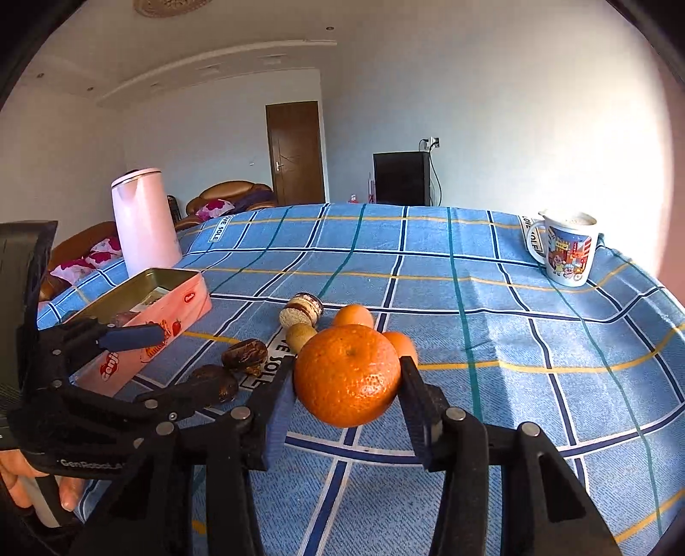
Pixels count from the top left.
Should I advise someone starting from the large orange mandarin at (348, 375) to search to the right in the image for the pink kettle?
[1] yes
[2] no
2
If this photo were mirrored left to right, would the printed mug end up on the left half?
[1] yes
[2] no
1
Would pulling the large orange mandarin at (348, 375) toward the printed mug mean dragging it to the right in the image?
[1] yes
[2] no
1
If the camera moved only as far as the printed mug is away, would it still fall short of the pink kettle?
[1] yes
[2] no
1
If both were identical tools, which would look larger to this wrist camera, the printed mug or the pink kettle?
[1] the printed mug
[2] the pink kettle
1
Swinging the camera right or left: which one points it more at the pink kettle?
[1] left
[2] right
1
